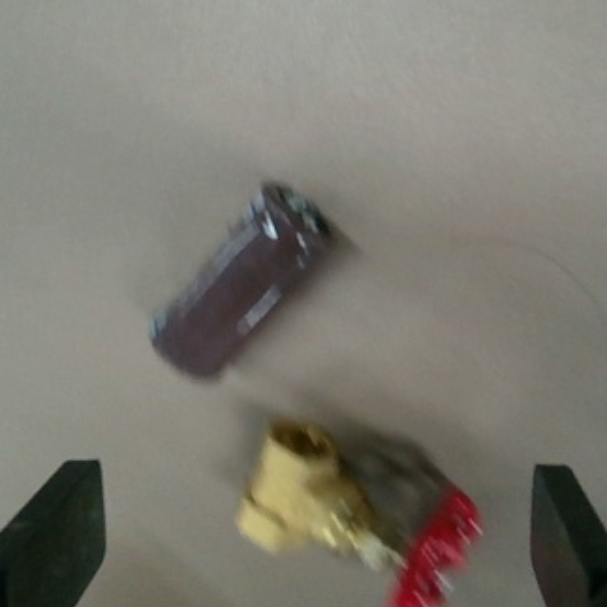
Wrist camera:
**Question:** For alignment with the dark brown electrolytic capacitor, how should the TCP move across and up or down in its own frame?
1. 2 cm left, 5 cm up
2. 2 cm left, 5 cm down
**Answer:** 1

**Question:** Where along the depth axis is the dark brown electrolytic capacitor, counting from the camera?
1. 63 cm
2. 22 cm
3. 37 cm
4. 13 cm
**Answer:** 2

